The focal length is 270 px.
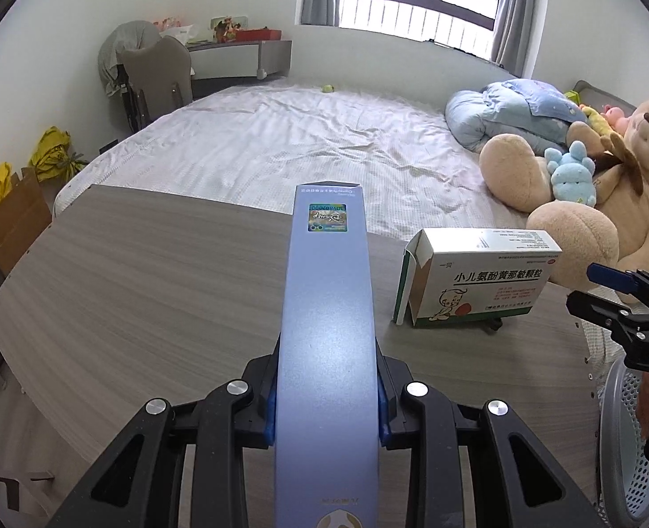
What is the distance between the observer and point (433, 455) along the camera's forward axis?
4.9 cm

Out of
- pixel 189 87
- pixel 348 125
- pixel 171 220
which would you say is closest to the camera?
pixel 171 220

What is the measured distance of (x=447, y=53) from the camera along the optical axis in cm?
111.4

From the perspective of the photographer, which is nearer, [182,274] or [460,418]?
[460,418]

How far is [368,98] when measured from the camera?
116.8cm

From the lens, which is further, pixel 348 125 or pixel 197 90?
pixel 197 90

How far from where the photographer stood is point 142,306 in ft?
0.668

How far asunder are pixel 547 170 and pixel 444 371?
2.610ft

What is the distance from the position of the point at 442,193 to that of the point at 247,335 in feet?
1.812

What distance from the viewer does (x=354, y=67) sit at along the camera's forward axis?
1.308 m

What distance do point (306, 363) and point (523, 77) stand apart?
200.3cm

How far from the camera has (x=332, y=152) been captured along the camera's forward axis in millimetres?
646

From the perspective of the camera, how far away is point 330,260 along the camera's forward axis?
98 millimetres

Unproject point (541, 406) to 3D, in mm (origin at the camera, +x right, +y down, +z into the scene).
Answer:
(197, 128, 163)

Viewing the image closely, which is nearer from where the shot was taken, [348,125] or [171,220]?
[171,220]

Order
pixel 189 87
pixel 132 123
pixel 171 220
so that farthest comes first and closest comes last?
1. pixel 132 123
2. pixel 189 87
3. pixel 171 220

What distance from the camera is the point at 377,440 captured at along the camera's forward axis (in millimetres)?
67

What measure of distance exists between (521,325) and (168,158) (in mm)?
782

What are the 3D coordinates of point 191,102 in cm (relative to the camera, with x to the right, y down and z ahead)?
(-67.3, -81.6, 107.8)

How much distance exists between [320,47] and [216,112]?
91.5 centimetres

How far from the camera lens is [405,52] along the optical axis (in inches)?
46.41

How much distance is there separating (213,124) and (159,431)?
921 mm

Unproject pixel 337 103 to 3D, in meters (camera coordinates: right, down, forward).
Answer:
(0.053, -0.679, 1.016)
